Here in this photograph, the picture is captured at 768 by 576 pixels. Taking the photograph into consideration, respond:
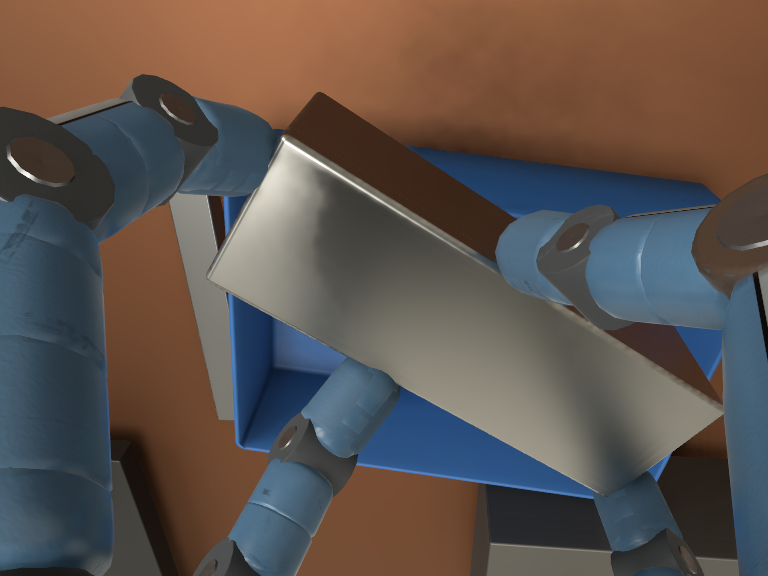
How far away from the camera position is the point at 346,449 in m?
0.166

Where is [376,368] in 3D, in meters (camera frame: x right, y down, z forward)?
(-0.002, 0.024, 0.169)

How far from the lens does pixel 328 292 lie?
0.515 feet

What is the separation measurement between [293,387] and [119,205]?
18.05 inches

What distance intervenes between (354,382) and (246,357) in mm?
304

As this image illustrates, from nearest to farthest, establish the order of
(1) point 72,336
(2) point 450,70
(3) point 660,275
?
(1) point 72,336, (3) point 660,275, (2) point 450,70

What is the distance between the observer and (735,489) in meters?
0.063

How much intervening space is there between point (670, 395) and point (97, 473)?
15.5 centimetres

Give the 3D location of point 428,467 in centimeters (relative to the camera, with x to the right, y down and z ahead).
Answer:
(3.7, 14.9, 47.2)

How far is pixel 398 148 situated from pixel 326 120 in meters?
0.028

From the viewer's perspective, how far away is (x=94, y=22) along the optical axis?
41.4 cm

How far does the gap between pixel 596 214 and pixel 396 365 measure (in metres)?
0.074

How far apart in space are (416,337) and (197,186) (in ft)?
0.236

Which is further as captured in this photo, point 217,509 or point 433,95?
point 217,509

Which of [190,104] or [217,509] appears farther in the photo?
[217,509]

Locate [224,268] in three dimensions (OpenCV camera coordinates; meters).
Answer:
(-0.044, -0.005, 0.156)

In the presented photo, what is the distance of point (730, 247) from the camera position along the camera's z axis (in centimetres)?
8.2

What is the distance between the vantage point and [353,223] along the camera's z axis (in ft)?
0.478

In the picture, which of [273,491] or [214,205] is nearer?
[273,491]

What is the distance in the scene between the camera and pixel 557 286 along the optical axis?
0.398 feet

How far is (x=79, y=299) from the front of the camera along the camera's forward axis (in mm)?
71

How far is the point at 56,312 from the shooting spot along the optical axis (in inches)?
2.63

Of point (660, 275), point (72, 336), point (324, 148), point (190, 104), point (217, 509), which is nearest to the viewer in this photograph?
point (72, 336)
